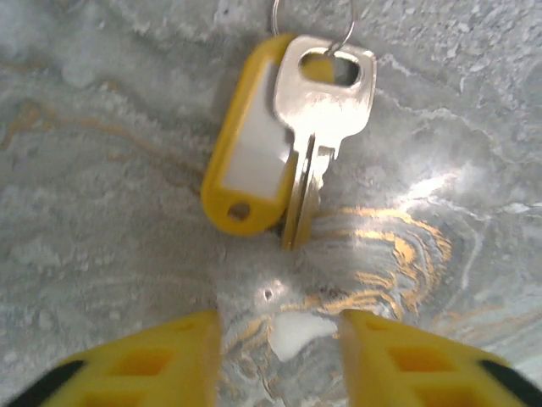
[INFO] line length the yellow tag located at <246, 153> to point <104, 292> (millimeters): 54
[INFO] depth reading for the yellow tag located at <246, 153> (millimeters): 81
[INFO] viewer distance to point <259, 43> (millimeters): 73
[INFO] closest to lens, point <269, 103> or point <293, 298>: point <269, 103>
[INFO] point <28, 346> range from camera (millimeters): 92
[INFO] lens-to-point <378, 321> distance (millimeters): 82
